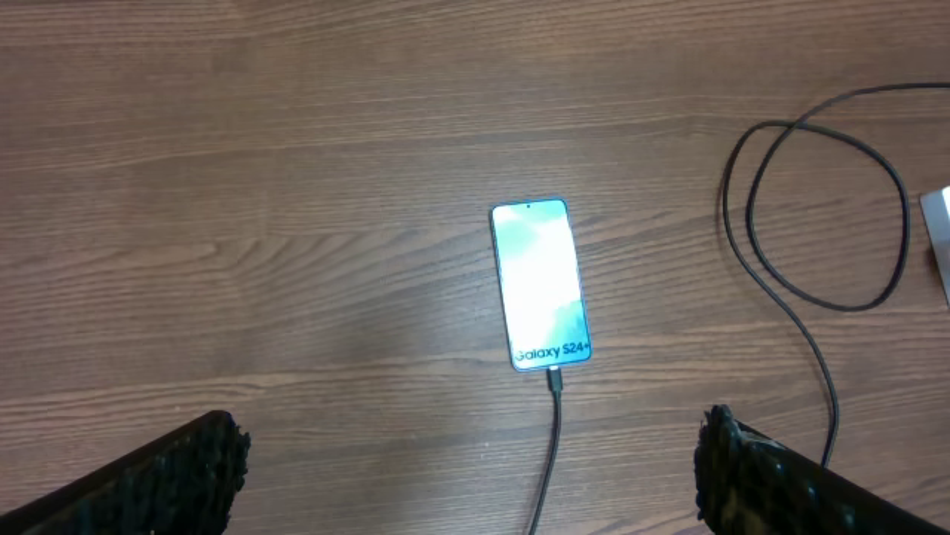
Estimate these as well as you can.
How long is the phone in actual size? Roughly is fine. Tell me briefly.
The overall length of the phone works out to 16 centimeters.

Set the gripper width for the phone: how wide is it? Roughly is fine. Tell me briefly.
The phone measures 8 centimeters across.

Depth reading at the phone? Roughly is fine. Tell me briefly.
Looking through the camera, the phone is about 46 centimeters away.

